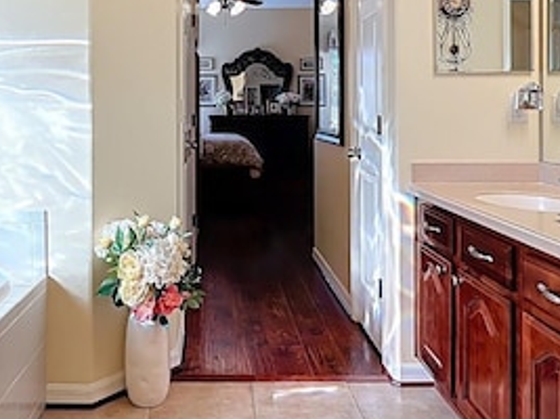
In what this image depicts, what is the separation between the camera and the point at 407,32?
2.46 metres

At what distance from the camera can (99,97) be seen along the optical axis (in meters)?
2.22

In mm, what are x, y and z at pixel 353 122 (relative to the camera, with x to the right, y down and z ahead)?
(386, -490, 3308)

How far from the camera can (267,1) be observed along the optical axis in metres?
8.43

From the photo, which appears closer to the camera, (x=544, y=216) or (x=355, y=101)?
(x=544, y=216)

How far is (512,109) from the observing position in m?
2.54

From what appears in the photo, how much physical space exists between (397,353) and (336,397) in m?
0.32

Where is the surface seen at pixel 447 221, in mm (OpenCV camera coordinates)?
(567, 23, 2188)

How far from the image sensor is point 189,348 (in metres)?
2.97

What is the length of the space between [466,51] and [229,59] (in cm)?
659

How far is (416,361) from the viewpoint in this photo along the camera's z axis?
269 centimetres

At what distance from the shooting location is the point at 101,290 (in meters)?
2.33

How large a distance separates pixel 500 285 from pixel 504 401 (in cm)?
30

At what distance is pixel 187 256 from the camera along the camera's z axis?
2.70 m

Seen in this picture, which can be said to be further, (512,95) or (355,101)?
(355,101)

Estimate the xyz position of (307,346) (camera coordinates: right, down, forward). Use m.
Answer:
(0.11, 0.64, 3.07)

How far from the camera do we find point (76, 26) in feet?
6.98

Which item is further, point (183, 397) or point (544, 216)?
point (183, 397)

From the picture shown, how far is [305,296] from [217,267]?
86cm

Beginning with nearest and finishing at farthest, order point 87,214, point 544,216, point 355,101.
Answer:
point 544,216 < point 87,214 < point 355,101

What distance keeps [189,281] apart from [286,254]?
243cm

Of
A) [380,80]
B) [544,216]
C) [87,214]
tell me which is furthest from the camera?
[380,80]

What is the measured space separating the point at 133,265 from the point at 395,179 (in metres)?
1.13
